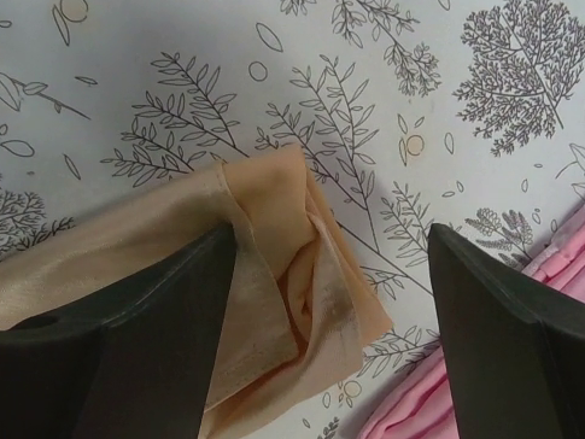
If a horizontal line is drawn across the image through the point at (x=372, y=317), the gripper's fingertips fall above it.
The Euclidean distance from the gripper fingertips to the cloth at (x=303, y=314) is 26mm.
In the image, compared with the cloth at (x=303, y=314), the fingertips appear higher.
